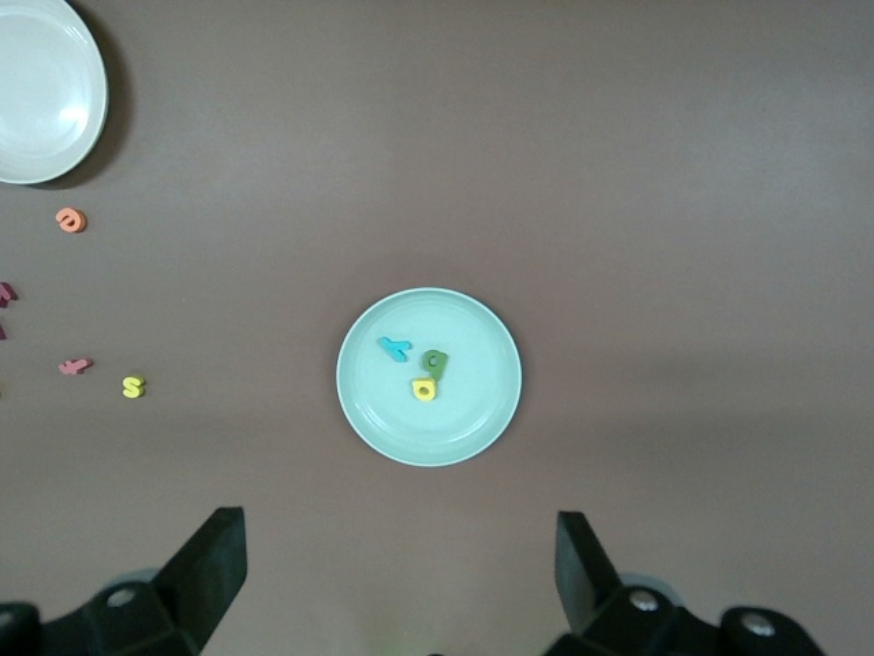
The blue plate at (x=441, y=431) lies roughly 43.6 centimeters from the fingertips.
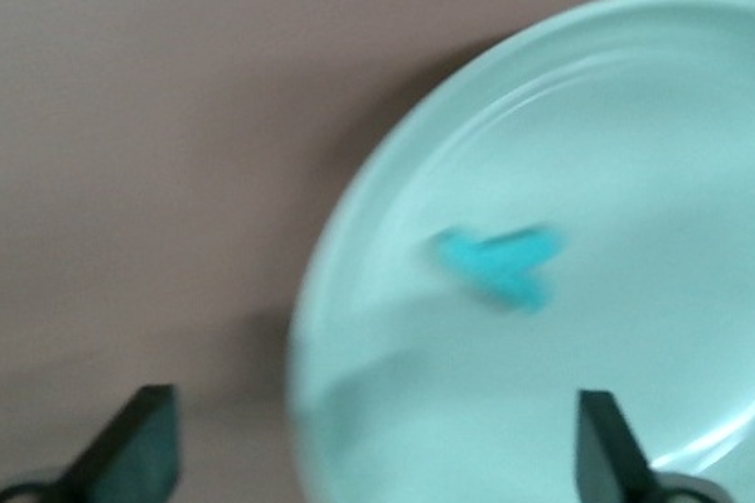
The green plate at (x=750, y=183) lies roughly 12.4 centimeters from the fingertips.
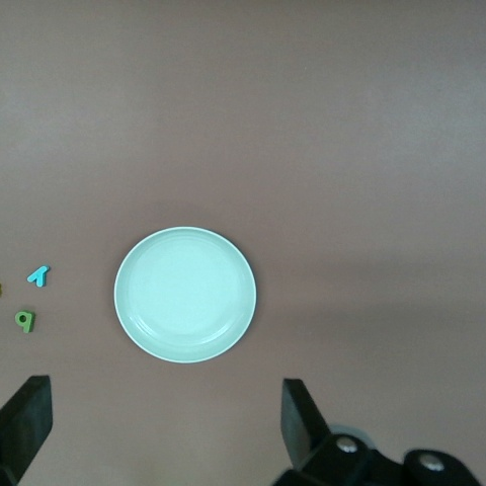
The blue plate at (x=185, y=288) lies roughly 40.1 centimeters from the fingertips.
